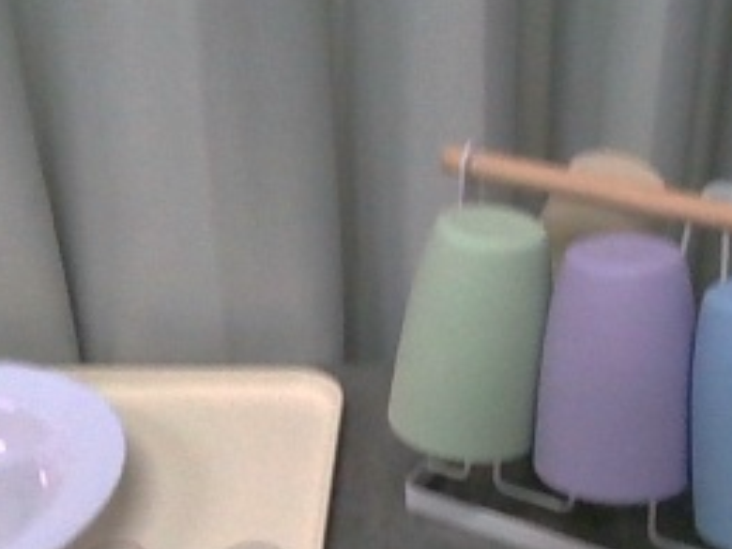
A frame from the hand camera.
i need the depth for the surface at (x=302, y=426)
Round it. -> 68 centimetres.
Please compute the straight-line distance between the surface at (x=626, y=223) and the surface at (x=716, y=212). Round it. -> 5 centimetres.
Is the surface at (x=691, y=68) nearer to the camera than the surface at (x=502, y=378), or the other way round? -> The surface at (x=502, y=378).
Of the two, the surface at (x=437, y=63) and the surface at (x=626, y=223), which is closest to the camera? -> The surface at (x=626, y=223).
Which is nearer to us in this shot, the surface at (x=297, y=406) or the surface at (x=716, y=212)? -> The surface at (x=716, y=212).
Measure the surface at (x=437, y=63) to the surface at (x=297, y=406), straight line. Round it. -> 22 centimetres.
